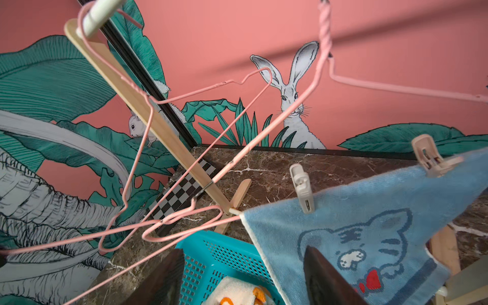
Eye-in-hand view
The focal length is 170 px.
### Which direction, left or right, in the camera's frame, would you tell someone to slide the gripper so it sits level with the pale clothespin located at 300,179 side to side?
Right.

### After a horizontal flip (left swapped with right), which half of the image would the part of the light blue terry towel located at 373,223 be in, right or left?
Left.

